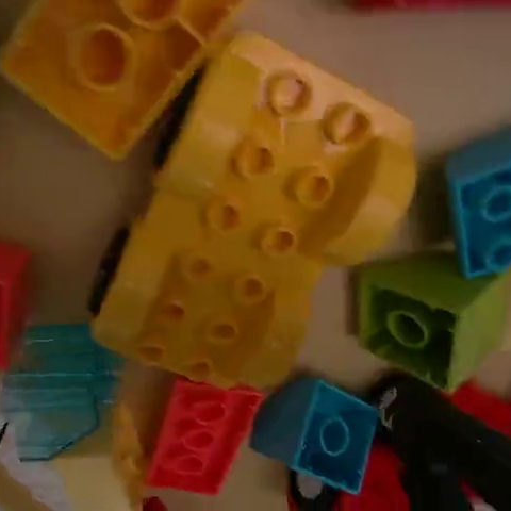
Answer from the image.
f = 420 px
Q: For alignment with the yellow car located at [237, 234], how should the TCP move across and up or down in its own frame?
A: Right by 1.1 centimetres, up by 3.1 centimetres.
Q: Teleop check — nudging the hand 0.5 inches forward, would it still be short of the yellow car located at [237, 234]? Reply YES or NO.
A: YES.
